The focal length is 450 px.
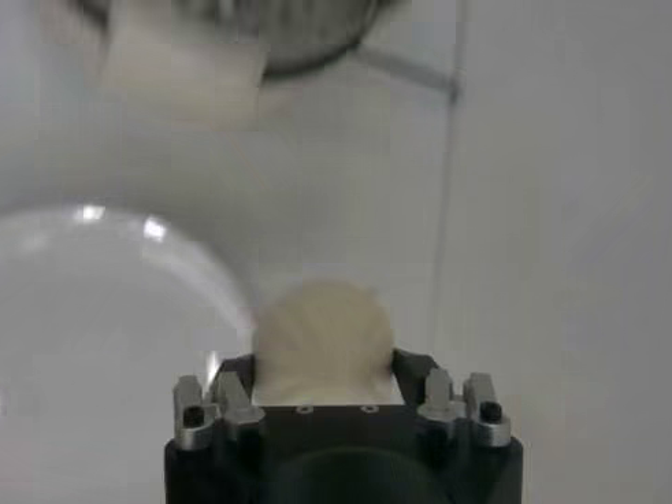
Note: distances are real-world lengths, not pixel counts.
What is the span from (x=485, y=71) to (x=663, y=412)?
0.402 m

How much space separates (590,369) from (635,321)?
0.179ft

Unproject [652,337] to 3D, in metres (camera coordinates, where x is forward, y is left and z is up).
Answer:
(0.365, -0.246, -0.067)

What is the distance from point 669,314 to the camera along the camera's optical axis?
0.358 metres

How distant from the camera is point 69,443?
373 millimetres

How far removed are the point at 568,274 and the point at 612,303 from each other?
0.150 feet

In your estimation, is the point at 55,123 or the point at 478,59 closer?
the point at 55,123

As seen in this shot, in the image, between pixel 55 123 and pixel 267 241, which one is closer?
pixel 55 123

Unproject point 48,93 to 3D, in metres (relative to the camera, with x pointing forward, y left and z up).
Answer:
(0.373, 0.249, 0.137)

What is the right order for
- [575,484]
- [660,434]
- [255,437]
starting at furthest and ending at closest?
[575,484]
[660,434]
[255,437]

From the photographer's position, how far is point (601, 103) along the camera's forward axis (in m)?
0.432

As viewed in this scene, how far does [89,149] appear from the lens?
387 mm

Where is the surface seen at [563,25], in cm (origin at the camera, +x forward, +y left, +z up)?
(47.7, -23.1, 23.1)

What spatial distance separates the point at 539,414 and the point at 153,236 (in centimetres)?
39.0

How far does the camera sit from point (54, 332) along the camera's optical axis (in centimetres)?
36.9

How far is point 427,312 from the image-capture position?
55.5 centimetres

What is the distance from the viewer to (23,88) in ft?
1.196

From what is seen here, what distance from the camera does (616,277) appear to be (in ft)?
1.297

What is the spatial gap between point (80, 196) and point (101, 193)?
1.8 cm

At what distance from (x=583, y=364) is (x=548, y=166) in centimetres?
19.3

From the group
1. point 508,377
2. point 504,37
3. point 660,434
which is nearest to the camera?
point 660,434

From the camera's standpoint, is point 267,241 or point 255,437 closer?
point 255,437

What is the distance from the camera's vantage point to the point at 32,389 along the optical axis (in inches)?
14.21
